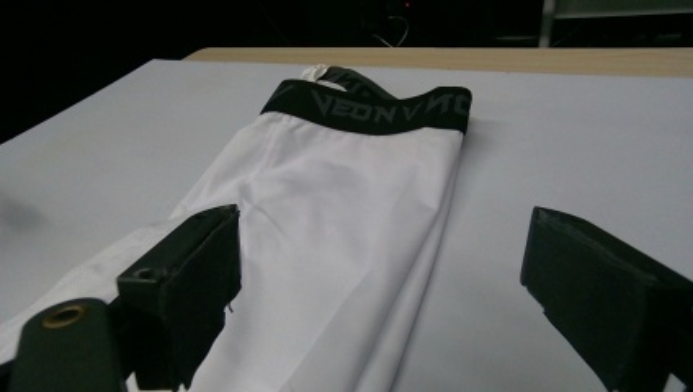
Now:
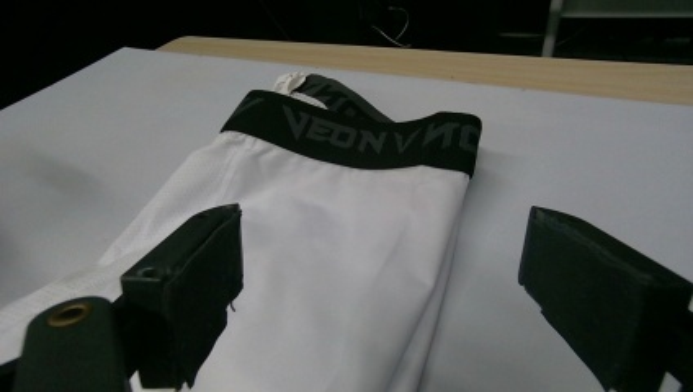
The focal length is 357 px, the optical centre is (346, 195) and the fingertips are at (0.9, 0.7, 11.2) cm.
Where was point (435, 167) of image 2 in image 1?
[436, 127]
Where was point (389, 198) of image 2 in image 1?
[401, 154]
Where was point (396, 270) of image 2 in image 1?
[408, 202]
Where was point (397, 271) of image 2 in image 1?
[409, 203]
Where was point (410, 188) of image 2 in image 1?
[417, 145]
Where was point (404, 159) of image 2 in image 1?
[411, 124]
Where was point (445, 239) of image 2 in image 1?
[446, 178]
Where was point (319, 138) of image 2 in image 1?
[342, 113]
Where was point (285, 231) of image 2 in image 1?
[318, 185]
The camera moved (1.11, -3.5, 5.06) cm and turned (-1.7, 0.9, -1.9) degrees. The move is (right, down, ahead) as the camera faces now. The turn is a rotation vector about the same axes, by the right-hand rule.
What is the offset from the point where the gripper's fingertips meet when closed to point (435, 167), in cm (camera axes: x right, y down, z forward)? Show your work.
Match in image 1: (436, 127)
Lens distortion: small
Without the rotation = (436, 127) rotated by (1.7, -0.9, 1.9) degrees = (433, 119)
Disparity in y = 119 − 167 = -48 px
Pixels from centre = 119 − 195 = -76 px
Depth = (focal length × move down − pixels from centre × move ahead) / disparity = (357 × (-3.5) − (-76) × 5.06) / (-48) = (-1249.5 − (-384.56)) / (-48) = -864.94 / (-48) = 18.0 cm
Right of the camera = (x − centre x) × depth / focal length = (435 − 346) × 18.0 / 357 = 4.5 cm
Down from the camera = (y − centre y) × depth / focal length = (167 − 195) × 18.0 / 357 = -1.4 cm
From the fingertips = (right, down, depth) − fingertips = (4.5, -1.4, 18.0) − (0.9, 0.7, 11.2) = (3.6, -2.1, 6.8) cm
If I closed now, would that point be between the fingertips? no
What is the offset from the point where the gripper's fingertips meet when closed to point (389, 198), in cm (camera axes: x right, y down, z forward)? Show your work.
Match in image 1: (401, 154)
Lens distortion: small
Without the rotation = (401, 154) rotated by (1.7, -0.9, 1.9) degrees = (397, 145)
Disparity in y = 145 − 198 = -53 px
Pixels from centre = 145 − 195 = -50 px
Depth = (focal length × move down − pixels from centre × move ahead) / disparity = (357 × (-3.5) − (-50) × 5.06) / (-53) = (-1249.5 − (-253)) / (-53) = -996.5 / (-53) = 18.8 cm
Right of the camera = (x − centre x) × depth / focal length = (389 − 346) × 18.8 / 357 = 2.3 cm
Down from the camera = (y − centre y) × depth / focal length = (198 − 195) × 18.8 / 357 = 0.2 cm
From the fingertips = (right, down, depth) − fingertips = (2.3, 0.2, 18.8) − (0.9, 0.7, 11.2) = (1.4, -0.5, 7.6) cm
If I closed now, would that point be between the fingertips? no
